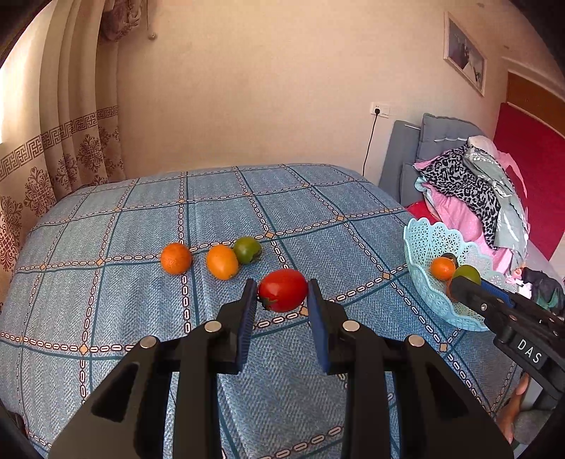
(1) Compute the depth of the point at (130,94) in camera coordinates.
[a] 148.5 centimetres
[b] 32.2 centimetres
[c] 69.1 centimetres
[d] 319.0 centimetres
Solution: [c]
(2) Based on this photo, what's the distance between the point at (369,240) and the point at (228,104)?
[a] 95.9 centimetres
[b] 59.7 centimetres
[c] 37.2 centimetres
Solution: [a]
(3) The point at (231,222) is less than 20 centimetres from camera, true?
[a] No
[b] Yes
Solution: [a]
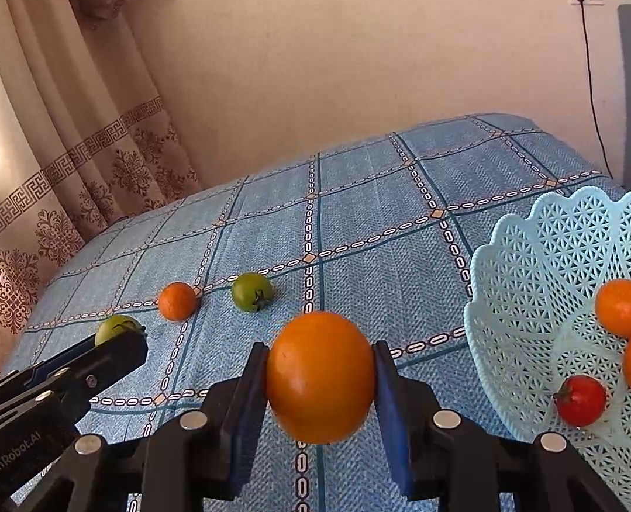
(4) Compute the depth of the point at (599,376) in camera coordinates.
[a] 8.7 centimetres
[b] 5.1 centimetres
[c] 3.0 centimetres
[d] 14.8 centimetres
Solution: [d]
(5) Based on this photo, what's the distance between the point at (205,92) and the point at (202,61)?
[a] 17.5 centimetres
[b] 11.5 centimetres
Solution: [b]
(6) The point at (622,216) is less than 10 centimetres from camera, true?
[a] Yes
[b] No
Solution: [b]
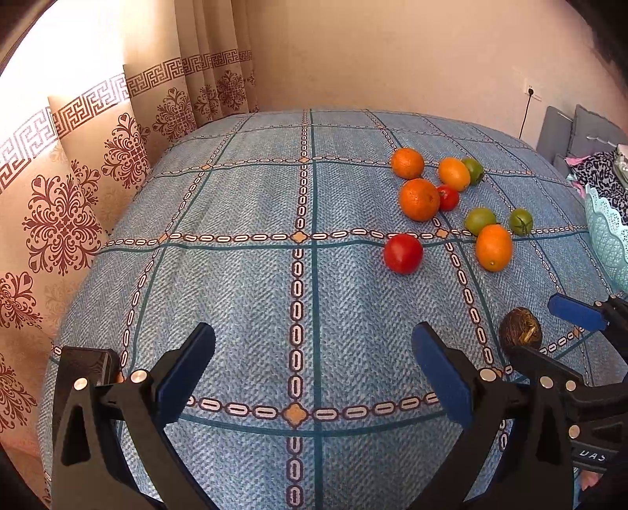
(7) Compute the depth of the point at (299,158) in camera coordinates.
[a] 27.6 centimetres
[b] 51.4 centimetres
Solution: [a]
(8) Based on this photo, what's the distance between the point at (267,462) and the point at (419,402)?
[a] 8.8 centimetres
[b] 38.5 centimetres
[c] 23.5 centimetres
[d] 14.4 centimetres
Solution: [a]
(9) The point at (267,462) is less than 4 centimetres from camera, true?
[a] Yes
[b] No
Solution: [b]
